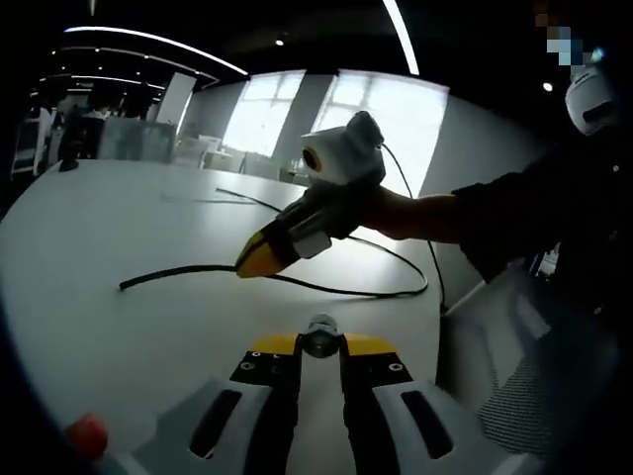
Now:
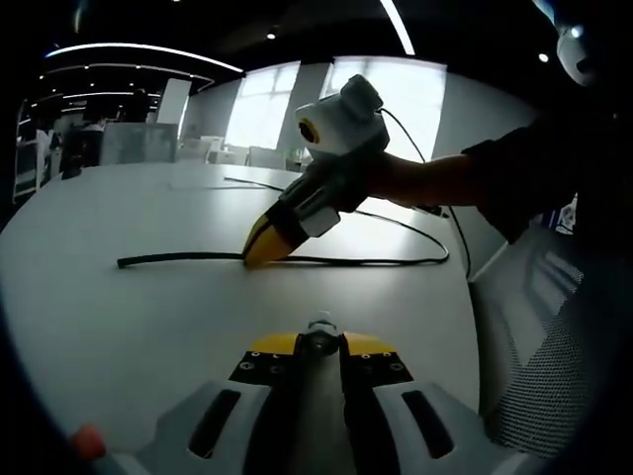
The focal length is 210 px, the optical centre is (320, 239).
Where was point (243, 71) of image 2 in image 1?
[248, 74]
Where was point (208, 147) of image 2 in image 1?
[205, 148]
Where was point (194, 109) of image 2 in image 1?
[196, 106]
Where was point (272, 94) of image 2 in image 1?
[274, 101]
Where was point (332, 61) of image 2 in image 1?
[337, 74]
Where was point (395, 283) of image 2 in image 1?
[367, 316]
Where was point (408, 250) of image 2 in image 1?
[387, 280]
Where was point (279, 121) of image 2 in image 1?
[277, 128]
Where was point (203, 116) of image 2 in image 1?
[203, 114]
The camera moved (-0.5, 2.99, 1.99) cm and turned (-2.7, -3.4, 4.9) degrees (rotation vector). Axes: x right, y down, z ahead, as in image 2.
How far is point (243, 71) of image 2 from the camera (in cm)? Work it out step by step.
In image 1: (248, 74)
Lens distortion: too large to triangulate
Depth by eye: about 355.6 cm
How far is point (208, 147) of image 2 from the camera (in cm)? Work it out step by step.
In image 1: (205, 148)
Lens distortion: too large to triangulate
Depth by eye: about 264.9 cm
